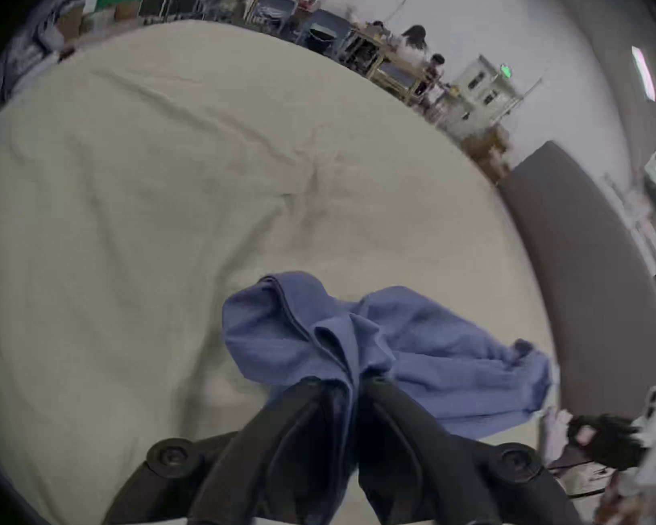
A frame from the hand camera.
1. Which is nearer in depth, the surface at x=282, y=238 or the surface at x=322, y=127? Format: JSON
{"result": "surface at x=282, y=238"}
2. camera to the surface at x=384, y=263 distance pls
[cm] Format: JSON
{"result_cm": 26.8}
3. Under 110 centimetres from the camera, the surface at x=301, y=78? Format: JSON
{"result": true}
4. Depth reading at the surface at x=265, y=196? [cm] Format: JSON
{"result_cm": 23.0}
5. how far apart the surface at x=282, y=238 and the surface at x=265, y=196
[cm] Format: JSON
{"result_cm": 5.3}
